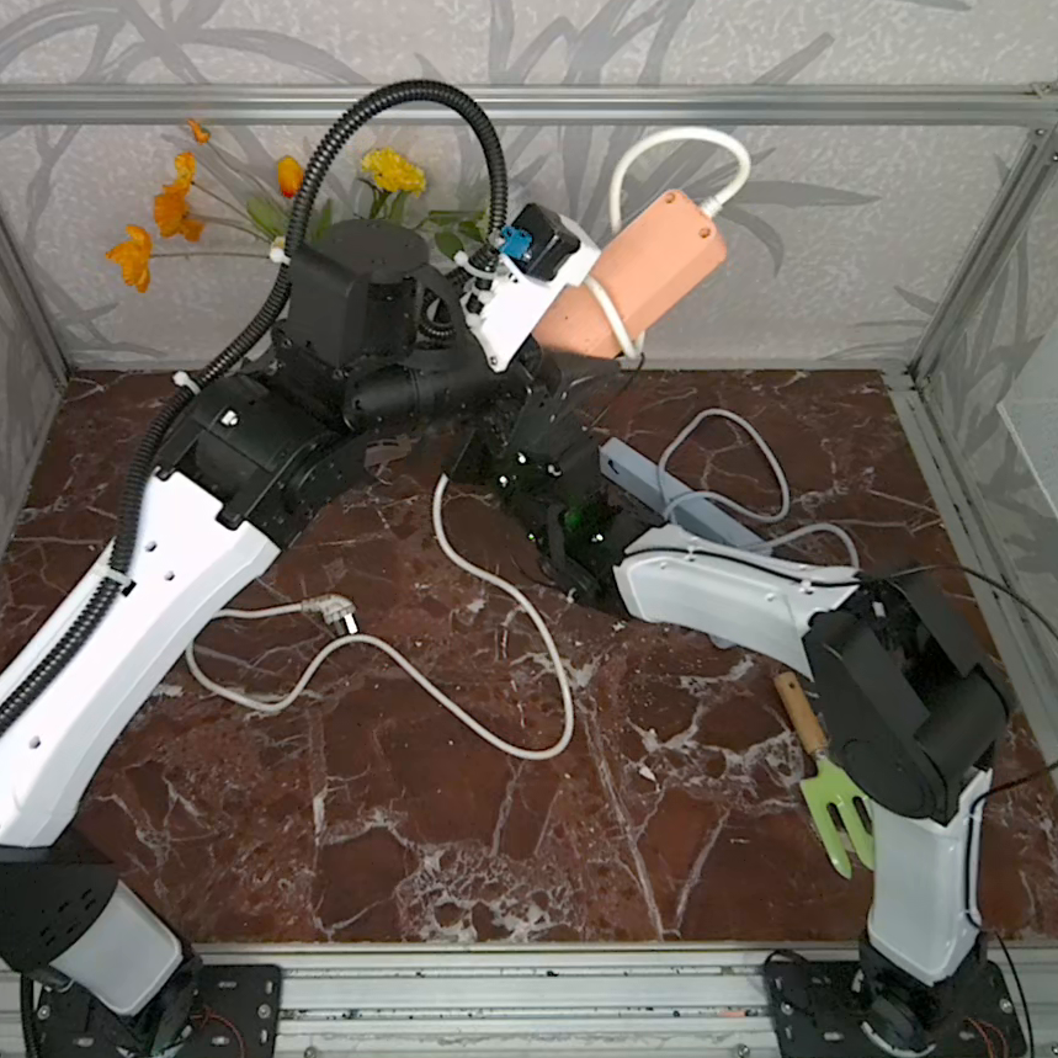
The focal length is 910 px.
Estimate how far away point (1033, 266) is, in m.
1.06
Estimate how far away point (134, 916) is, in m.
0.58
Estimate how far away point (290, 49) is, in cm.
93.1
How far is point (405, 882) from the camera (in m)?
0.82
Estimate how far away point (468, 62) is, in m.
0.95
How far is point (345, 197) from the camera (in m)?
1.08
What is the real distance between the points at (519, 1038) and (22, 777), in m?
0.54
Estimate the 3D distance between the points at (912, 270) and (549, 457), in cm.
73.9
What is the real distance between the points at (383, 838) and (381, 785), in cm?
4.9
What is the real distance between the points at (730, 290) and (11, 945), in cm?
104.5
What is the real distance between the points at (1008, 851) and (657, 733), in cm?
32.9
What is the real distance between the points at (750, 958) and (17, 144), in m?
1.11
